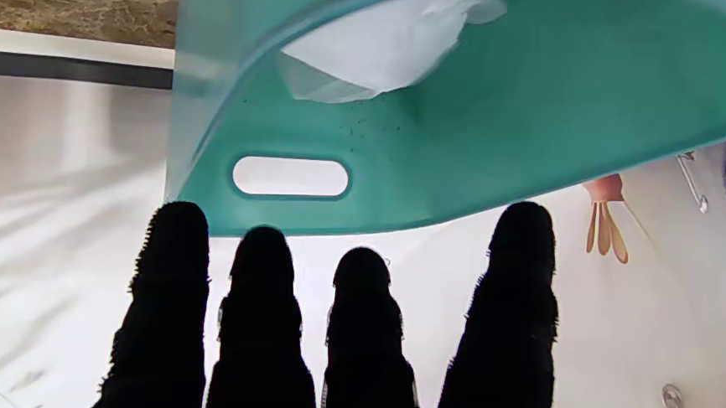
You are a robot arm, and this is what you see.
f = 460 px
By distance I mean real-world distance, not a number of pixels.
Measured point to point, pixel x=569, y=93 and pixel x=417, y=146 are 0.110 metres apart.
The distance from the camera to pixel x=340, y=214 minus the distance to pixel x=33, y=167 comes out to -0.049 metres.
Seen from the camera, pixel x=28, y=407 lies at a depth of 0.337 metres.
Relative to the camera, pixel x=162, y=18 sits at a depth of 0.300 metres.
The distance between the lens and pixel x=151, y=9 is 0.291 metres.
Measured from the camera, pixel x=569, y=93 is 0.197 metres away.
